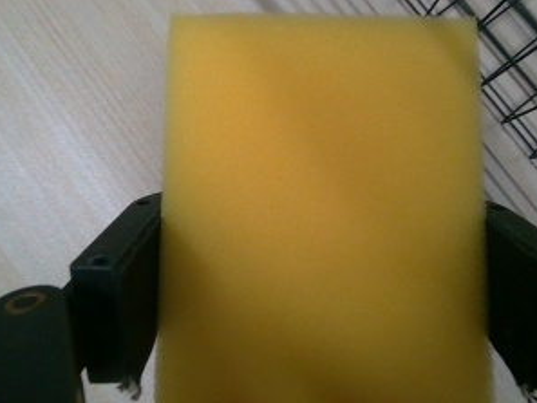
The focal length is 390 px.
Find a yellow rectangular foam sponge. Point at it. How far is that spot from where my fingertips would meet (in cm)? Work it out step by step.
Where the fingertips would meet: pixel (305, 208), depth ≈ 11.2 cm
Yellow rectangular foam sponge: pixel (324, 261), depth ≈ 7.9 cm
Forward = object depth − fingertip depth = 7.9 − 11.2 = -3.3 cm
Right of the fingertips ≈ 0.1 cm
Down from the fingertips ≈ 0.9 cm
Total distance = √(forward² + right² + down²) = √((-3.3)² + 0.1² + 0.9²) = 3.4 cm
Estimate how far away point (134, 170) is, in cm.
12.2
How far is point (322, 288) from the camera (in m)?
0.079
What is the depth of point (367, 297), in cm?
7.9
